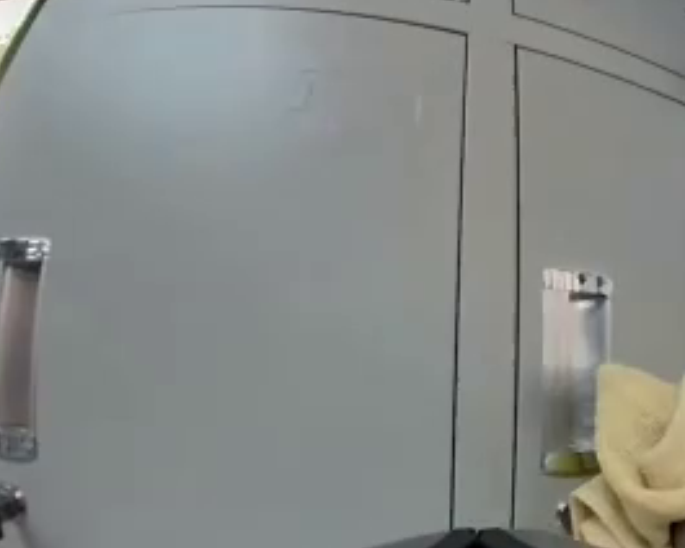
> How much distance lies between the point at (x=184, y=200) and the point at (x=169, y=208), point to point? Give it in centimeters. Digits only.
0.8
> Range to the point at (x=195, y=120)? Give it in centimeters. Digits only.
20.6
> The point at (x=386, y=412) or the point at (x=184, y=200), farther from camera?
point at (x=184, y=200)
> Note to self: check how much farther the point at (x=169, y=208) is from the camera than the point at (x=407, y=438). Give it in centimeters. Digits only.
3.1
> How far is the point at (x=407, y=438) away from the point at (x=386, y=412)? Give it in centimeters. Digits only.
1.5
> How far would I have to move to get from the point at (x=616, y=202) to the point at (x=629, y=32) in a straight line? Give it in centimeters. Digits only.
15.8
